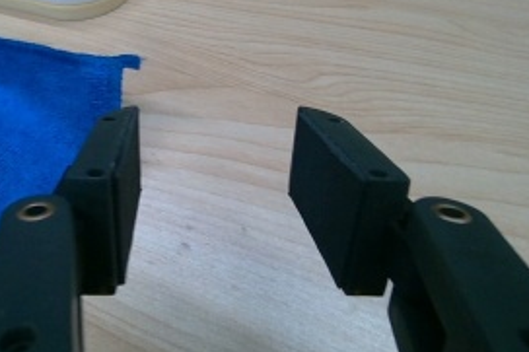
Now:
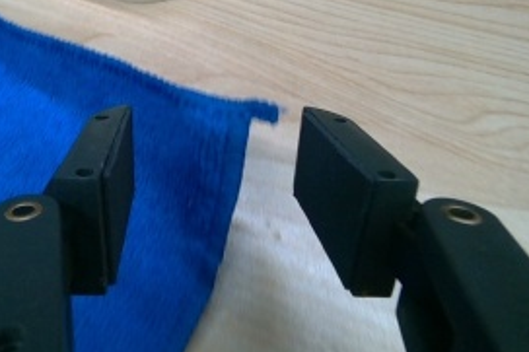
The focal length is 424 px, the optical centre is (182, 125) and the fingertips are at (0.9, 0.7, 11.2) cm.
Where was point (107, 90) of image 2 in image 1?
[38, 69]
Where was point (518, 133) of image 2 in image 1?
[342, 85]
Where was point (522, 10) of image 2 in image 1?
[357, 8]
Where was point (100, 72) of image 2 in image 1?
[31, 57]
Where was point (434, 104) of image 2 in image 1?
[285, 71]
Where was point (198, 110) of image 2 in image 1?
[90, 67]
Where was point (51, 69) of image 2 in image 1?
out of view
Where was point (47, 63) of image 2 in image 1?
out of view
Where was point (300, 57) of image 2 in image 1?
[190, 48]
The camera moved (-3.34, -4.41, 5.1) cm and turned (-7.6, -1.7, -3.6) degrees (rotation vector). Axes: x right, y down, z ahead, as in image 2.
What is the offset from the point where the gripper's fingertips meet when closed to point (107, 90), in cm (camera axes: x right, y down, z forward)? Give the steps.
In image 1: (38, 69)
Lens distortion: small
With the camera's turn undone = (38, 69) rotated by (7.6, 1.7, 3.6) degrees = (54, 2)
Shift in y = 2 - 90 = -88 px
Pixels from centre = 2 - 125 = -123 px
Depth = (focal length * move down - pixels from centre * move ahead) / shift = (424 * (-4.41) - (-123) * 5.1) / (-88) = (-1869.84 - (-627.3)) / (-88) = -1242.54 / (-88) = 14.1 cm
Right of the camera = (x - centre x) * depth / focal length = (107 - 182) * 14.1 / 424 = -2.5 cm
Down from the camera = (y - centre y) * depth / focal length = (90 - 125) * 14.1 / 424 = -1.2 cm
Offset = (right, down, depth) - fingertips = (-2.5, -1.2, 14.1) - (0.9, 0.7, 11.2) = (-3.4, -1.9, 2.9) cm
If I closed now, would that point be between the fingertips? no
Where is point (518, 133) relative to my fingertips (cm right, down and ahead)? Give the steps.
In image 1: (342, 85)
Lens distortion: small
With the camera's turn undone = (342, 85) rotated by (7.6, 1.7, 3.6) degrees = (364, 37)
Shift in x = 364 - 518 = -154 px
Pixels from centre = 364 - 182 = 182 px
Depth = (focal length * move right - pixels from centre * move ahead) / shift = (424 * (-3.34) - 182 * 5.1) / (-154) = (-1416.16 - 928.2) / (-154) = -2344.36 / (-154) = 15.2 cm
Right of the camera: about 12.2 cm
Down from the camera: about 0.3 cm
Offset = (right, down, depth) - fingertips = (12.2, 0.3, 15.2) - (0.9, 0.7, 11.2) = (11.3, -0.4, 4.0) cm
If I closed now, would that point be between the fingertips? no
